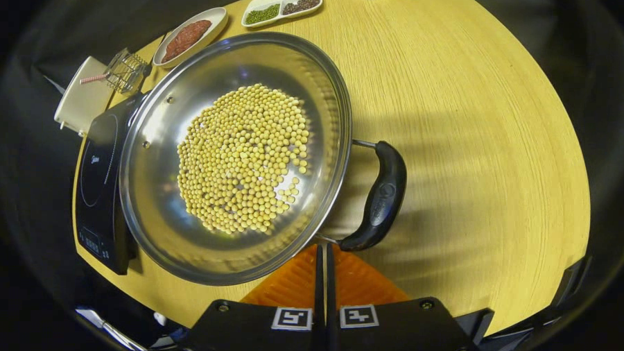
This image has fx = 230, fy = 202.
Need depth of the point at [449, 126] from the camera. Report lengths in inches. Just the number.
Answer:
7.7
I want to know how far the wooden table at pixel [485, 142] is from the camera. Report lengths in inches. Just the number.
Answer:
7.1
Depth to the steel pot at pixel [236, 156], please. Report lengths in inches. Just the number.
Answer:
9.0
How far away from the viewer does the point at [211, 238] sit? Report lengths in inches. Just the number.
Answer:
8.2
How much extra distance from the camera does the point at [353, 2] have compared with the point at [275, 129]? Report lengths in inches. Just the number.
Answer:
2.2
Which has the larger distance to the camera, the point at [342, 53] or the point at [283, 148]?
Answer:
point at [342, 53]
